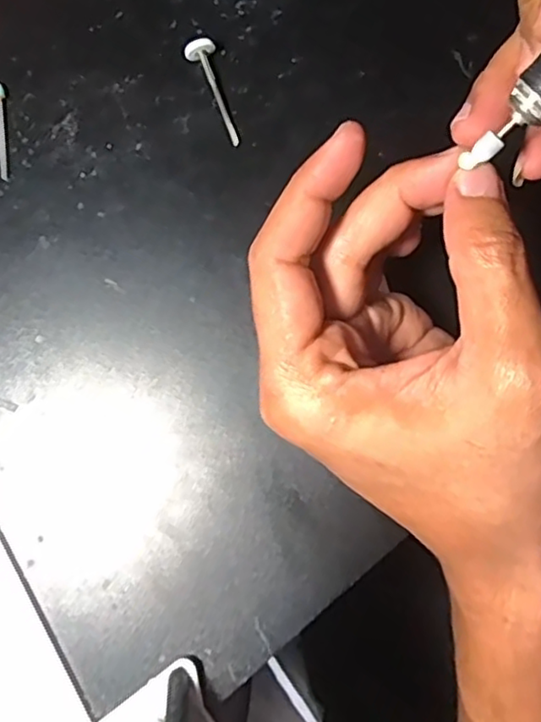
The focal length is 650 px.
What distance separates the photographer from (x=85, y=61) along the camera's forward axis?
267 millimetres

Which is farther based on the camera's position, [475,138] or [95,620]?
[95,620]

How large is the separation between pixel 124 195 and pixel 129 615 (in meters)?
0.153

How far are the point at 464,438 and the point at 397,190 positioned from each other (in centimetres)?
7.2

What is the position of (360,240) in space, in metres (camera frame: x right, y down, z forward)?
(0.028, -0.038, 0.196)

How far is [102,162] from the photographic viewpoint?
26.4 cm

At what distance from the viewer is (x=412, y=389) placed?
185mm

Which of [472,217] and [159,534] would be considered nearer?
[472,217]

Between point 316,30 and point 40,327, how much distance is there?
0.170 meters

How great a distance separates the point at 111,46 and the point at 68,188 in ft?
0.222

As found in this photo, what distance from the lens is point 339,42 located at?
0.861 ft

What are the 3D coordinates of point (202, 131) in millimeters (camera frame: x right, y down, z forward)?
(-29, -98, 262)

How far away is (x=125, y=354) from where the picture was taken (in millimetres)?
257

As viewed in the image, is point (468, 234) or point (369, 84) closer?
point (468, 234)

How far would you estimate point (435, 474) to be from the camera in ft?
0.604

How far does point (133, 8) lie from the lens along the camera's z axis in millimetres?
268

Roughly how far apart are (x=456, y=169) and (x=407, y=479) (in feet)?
0.288

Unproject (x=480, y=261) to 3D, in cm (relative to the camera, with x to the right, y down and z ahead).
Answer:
(5.7, -2.8, 17.2)

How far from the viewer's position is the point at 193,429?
0.839ft

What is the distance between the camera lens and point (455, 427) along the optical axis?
0.584ft
